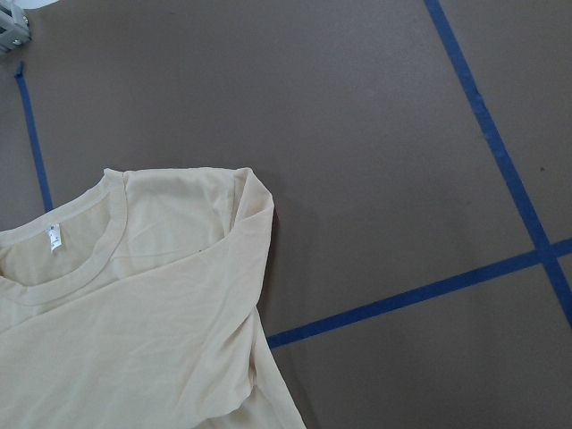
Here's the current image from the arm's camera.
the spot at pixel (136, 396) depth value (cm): 35
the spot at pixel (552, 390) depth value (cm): 28
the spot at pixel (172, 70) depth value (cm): 39
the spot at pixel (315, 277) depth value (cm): 33
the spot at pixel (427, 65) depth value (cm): 33
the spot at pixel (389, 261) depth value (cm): 32
